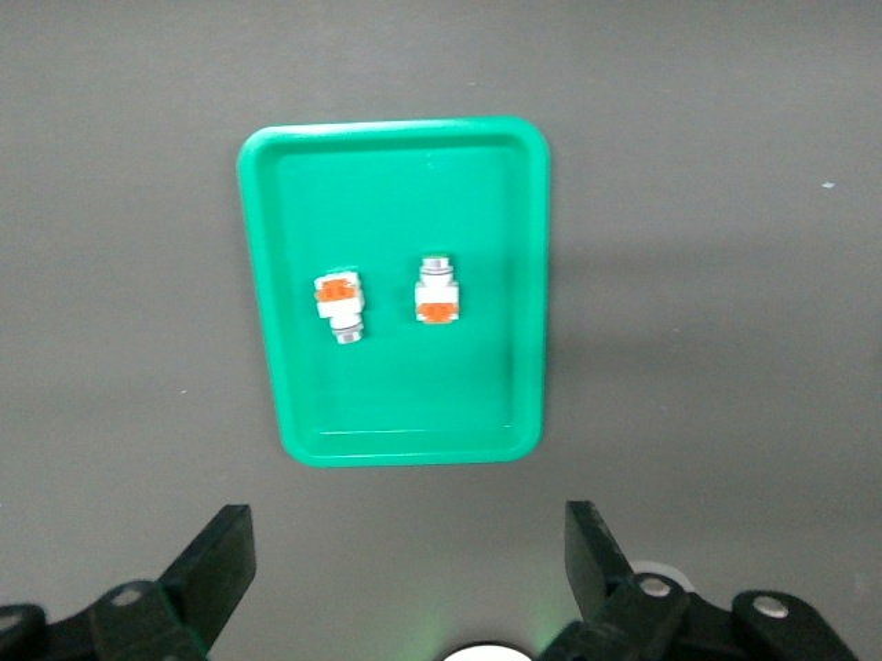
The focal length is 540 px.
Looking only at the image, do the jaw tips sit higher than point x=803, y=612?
yes
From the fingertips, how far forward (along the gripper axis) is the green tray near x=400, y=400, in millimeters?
393
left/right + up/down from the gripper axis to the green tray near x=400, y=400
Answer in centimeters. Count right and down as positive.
(-3.7, 3.9)
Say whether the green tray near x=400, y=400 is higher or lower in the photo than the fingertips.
higher
